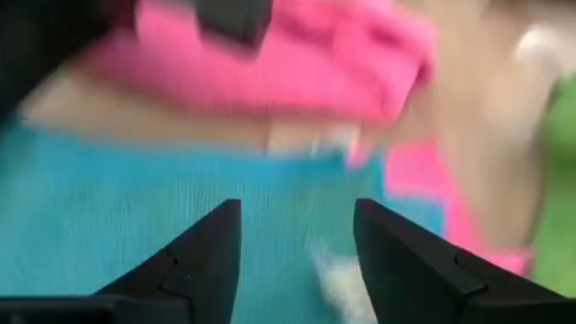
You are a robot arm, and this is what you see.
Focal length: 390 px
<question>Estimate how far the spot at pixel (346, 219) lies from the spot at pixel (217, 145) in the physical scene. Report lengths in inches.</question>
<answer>2.7</answer>
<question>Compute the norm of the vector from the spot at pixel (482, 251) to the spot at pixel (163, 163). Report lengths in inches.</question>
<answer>5.6</answer>
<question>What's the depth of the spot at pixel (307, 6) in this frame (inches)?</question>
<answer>8.5</answer>
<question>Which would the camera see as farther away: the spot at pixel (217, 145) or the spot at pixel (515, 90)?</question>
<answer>spot at pixel (515, 90)</answer>
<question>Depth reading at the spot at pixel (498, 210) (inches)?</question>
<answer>7.5</answer>
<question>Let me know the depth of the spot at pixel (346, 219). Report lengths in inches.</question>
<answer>6.5</answer>
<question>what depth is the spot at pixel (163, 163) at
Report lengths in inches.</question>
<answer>6.8</answer>
